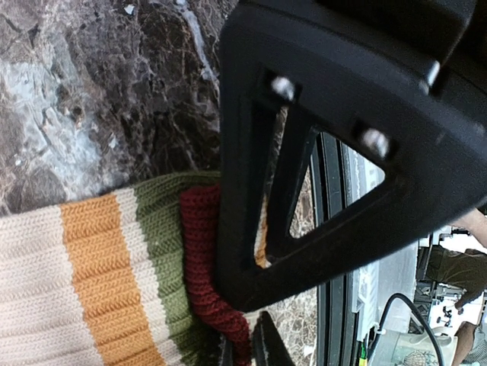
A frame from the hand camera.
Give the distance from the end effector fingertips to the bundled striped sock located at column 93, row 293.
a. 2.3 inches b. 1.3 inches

a

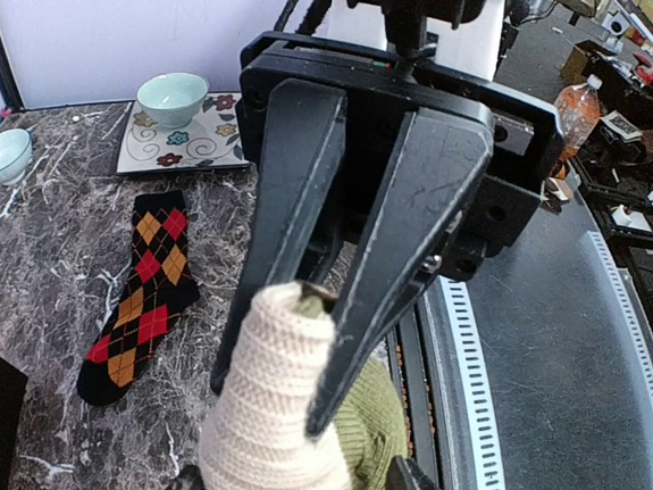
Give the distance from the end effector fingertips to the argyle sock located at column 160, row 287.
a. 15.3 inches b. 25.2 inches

a

